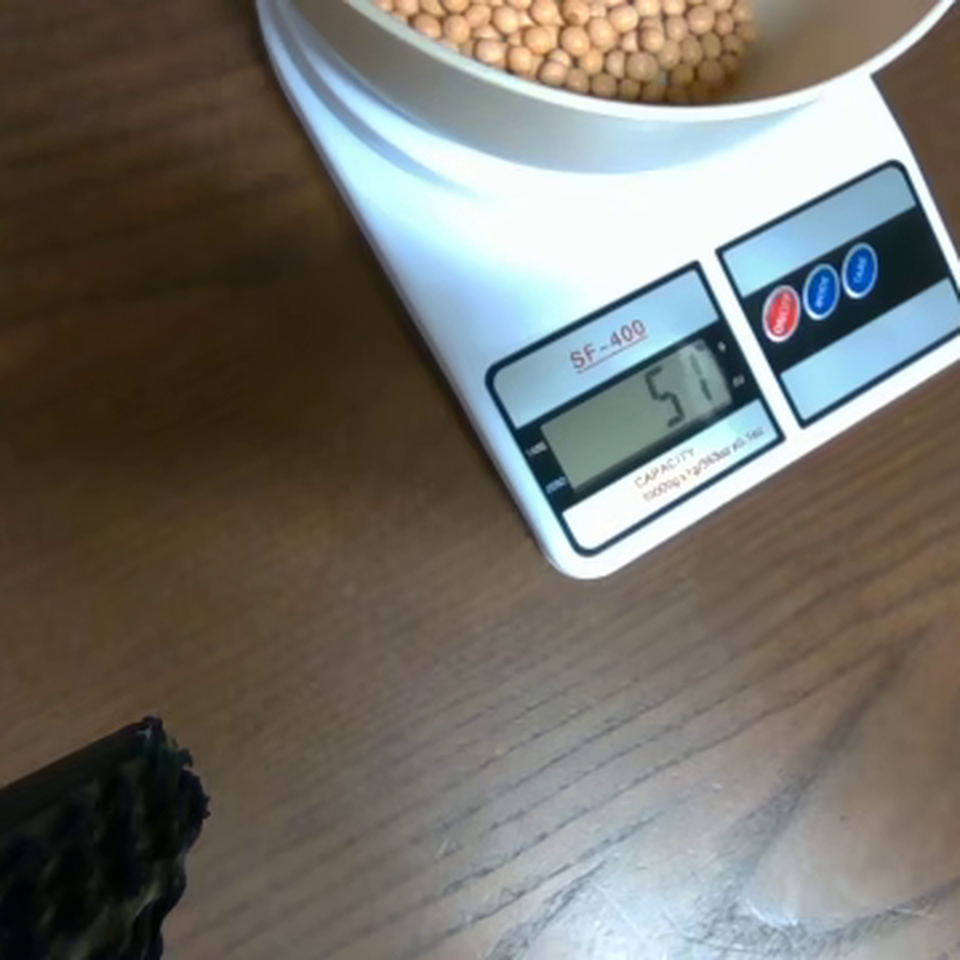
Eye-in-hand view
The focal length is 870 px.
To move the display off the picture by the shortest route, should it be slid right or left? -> Right.
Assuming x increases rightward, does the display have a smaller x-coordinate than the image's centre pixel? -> No.
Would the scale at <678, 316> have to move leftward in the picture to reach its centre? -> Yes.
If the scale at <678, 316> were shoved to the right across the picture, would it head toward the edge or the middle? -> The edge.
